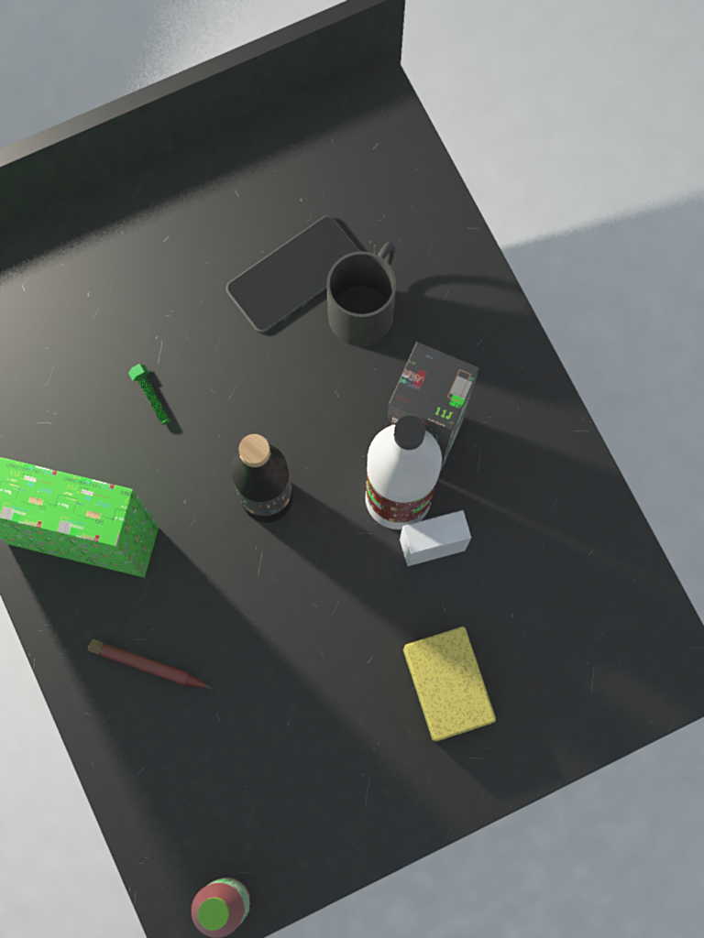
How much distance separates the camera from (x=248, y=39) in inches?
106.34

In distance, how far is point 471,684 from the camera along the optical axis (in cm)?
153.5

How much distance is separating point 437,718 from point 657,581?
30.2 centimetres

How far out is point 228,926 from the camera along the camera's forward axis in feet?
4.56

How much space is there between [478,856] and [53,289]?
1.24 m

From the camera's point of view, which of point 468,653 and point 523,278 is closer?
point 468,653

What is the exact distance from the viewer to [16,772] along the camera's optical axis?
2382mm

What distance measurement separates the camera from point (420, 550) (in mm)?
1520

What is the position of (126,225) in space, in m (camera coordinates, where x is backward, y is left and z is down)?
(-1.695, 0.274, -0.295)

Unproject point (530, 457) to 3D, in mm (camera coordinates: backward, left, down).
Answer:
(-1631, -208, -13)

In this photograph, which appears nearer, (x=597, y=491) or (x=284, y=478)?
(x=284, y=478)

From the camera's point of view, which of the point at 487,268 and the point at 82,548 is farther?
the point at 487,268

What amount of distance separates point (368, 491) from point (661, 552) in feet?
1.16

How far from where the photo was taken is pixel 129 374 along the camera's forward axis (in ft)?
5.38

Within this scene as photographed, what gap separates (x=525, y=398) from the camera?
1647 millimetres

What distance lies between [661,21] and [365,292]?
136.3 cm

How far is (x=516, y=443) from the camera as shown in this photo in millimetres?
1634
